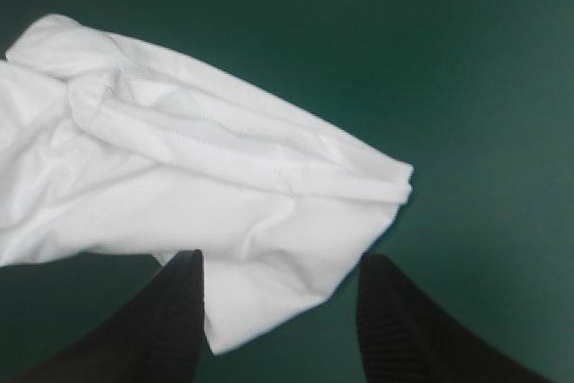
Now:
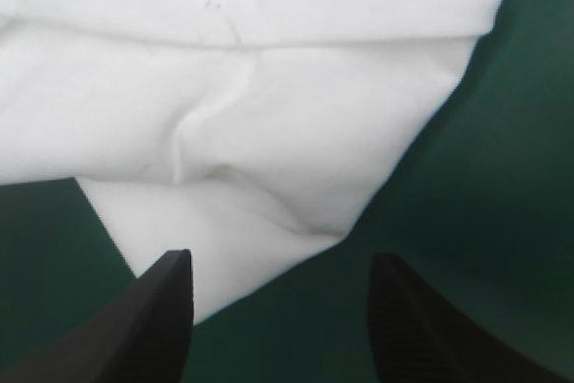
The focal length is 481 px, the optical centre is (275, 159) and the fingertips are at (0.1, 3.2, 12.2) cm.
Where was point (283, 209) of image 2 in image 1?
[297, 279]
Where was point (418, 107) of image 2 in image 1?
[372, 232]
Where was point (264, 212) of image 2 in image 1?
[285, 280]
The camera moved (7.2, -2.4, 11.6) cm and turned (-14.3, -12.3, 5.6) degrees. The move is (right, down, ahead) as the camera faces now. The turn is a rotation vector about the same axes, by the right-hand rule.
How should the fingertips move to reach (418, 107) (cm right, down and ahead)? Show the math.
Match in image 1: (372, 232)
Lens distortion: small
Without the rotation = (372, 232) rotated by (14.3, 12.3, -5.6) degrees = (487, 96)
Shift in x = 487 − 418 = 69 px
Pixels from centre = 487 − 275 = 212 px
Depth = (focal length × move right − pixels from centre × move ahead) ÷ shift = (481 × 7.2 − 212 × 11.6) ÷ 69 = (3463.2 − 2459.2) ÷ 69 = 1004 ÷ 69 = 14.6 cm
Right of the camera = (x − centre x) × depth ÷ focal length = (418 − 275) × 14.6 ÷ 481 = 4.3 cm
Down from the camera = (y − centre y) × depth ÷ focal length = (107 − 159) × 14.6 ÷ 481 = -1.6 cm
From the fingertips = (right, down, depth) − fingertips = (4.3, -1.6, 14.6) − (0.1, 3.2, 12.2) = (4.2, -4.8, 2.4) cm
Between the fingers? no
